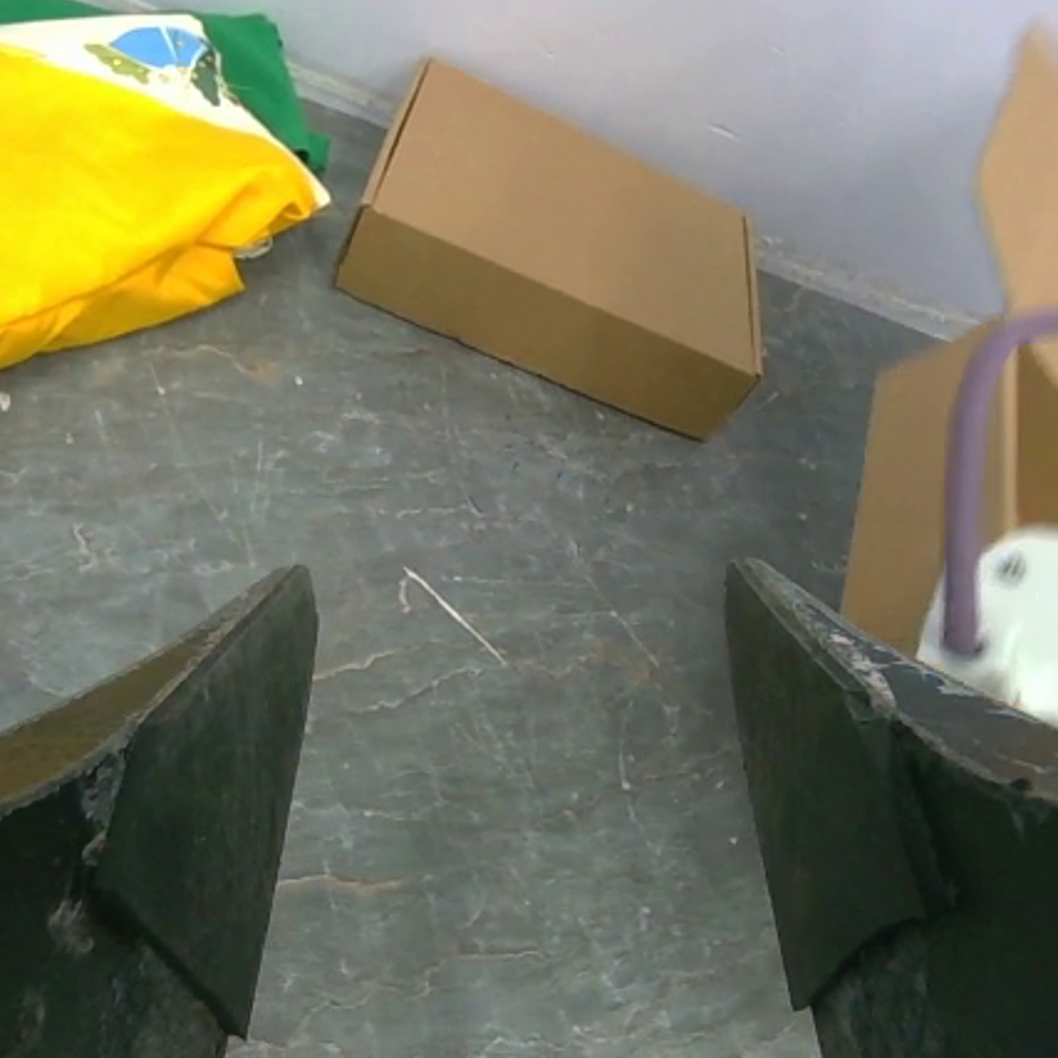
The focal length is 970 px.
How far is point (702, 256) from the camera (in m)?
0.65
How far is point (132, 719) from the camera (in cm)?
8.9
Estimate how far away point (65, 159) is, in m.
0.46
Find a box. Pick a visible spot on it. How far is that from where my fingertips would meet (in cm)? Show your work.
Where the fingertips would meet: pixel (507, 587), depth ≈ 14.9 cm
Box: pixel (511, 234), depth ≈ 57.4 cm
Ahead = object depth - fingertip depth = 57.4 - 14.9 = 42.5 cm
Right of the fingertips ≈ -0.4 cm
Down from the fingertips ≈ -15.4 cm
Total distance = √(ahead² + right² + down²) = √(42.5² + (-0.4)² + (-15.4)²) = 45.2 cm
